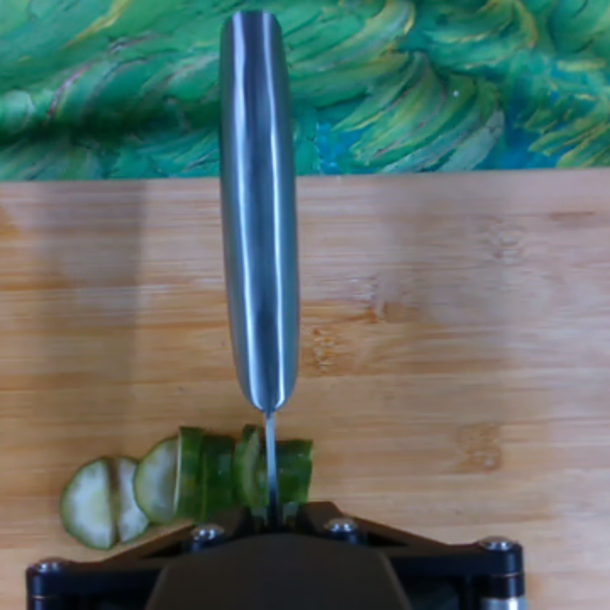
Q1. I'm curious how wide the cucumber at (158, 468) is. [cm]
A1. 1.6 cm

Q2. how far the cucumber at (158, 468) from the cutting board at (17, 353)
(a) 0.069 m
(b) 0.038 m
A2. (a) 0.069 m

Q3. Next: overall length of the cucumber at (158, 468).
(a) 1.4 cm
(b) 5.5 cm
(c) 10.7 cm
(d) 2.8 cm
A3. (d) 2.8 cm

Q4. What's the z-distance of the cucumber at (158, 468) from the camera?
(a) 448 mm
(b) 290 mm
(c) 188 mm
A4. (b) 290 mm

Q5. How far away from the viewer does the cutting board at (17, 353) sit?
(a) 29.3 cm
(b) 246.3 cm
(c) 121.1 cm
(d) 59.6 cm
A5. (a) 29.3 cm

